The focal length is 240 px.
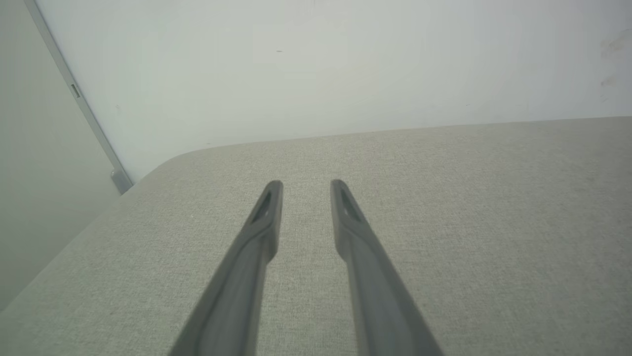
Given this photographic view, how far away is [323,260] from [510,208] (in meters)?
0.211

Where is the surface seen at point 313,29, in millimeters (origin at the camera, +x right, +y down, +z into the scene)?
(-7, -337, 575)

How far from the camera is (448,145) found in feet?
1.298

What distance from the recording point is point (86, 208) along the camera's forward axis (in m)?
0.698

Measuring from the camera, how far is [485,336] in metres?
0.169

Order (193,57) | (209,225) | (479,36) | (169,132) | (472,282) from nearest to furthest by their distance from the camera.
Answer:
(472,282) < (209,225) < (479,36) < (193,57) < (169,132)

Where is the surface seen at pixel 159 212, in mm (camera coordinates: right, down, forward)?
(-224, 61, 338)

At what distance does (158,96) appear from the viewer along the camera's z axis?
2.240 feet

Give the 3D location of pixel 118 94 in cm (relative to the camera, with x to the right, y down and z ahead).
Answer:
(-58.1, -22.2, 68.4)

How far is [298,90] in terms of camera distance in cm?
65.2

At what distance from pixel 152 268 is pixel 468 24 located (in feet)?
2.468

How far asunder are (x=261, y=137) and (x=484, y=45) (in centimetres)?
62.9

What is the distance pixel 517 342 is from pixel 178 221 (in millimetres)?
362

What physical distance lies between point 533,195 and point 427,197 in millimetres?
118

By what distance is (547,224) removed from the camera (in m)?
0.235

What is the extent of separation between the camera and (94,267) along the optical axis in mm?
267

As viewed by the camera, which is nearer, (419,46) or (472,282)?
(472,282)

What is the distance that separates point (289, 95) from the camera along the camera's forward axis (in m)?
0.661

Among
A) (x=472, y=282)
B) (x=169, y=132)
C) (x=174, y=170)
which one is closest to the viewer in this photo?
(x=472, y=282)

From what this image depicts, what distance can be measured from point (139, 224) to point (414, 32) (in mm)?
666

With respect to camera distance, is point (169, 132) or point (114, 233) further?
point (169, 132)

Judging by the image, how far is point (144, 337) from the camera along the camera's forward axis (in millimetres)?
194

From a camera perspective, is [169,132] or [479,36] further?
[169,132]
